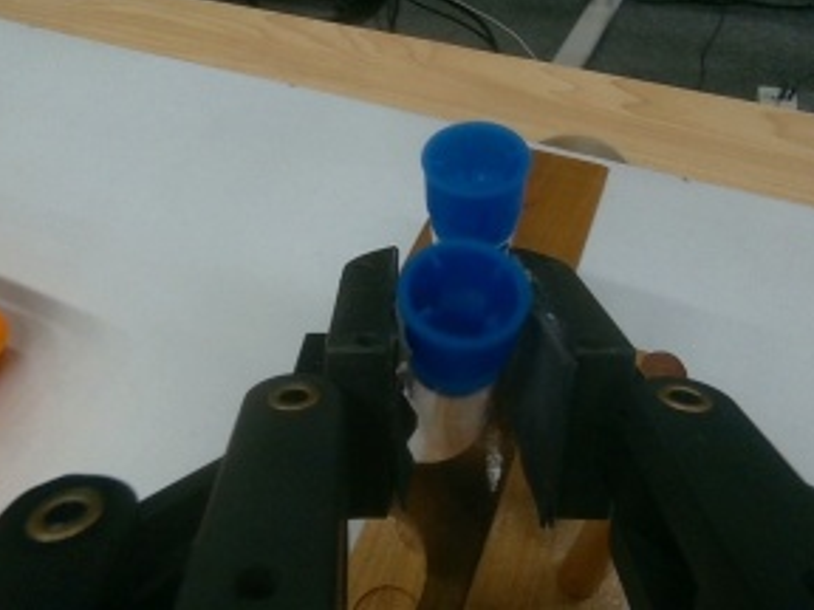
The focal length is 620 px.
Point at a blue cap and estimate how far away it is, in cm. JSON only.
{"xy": [462, 286], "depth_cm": 8.1}
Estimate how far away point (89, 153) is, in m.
0.304
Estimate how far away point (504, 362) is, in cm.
8.6
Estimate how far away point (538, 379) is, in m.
0.081
